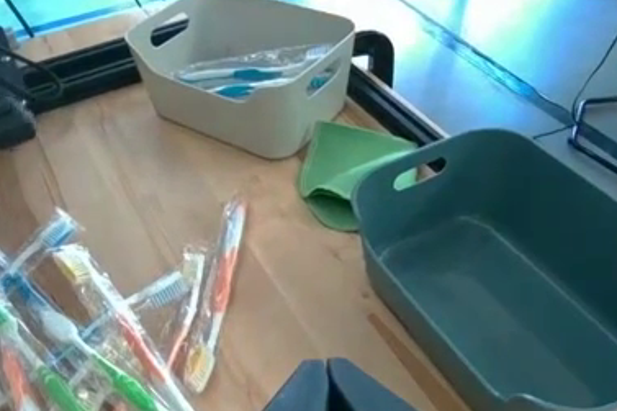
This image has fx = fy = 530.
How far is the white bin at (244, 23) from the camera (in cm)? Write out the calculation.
Actual size ≈ 21.8 cm
Edge pixels: (126, 41), (343, 97)
Apparent size = √((343 − 126)² + (97 − 41)²) = 224 px
Distance from the camera = focal length × actual size / apparent size = 530 × 21.8 / 224 = 51.6 cm
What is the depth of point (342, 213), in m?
0.443
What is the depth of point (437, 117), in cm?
193.0
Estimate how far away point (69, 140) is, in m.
0.538
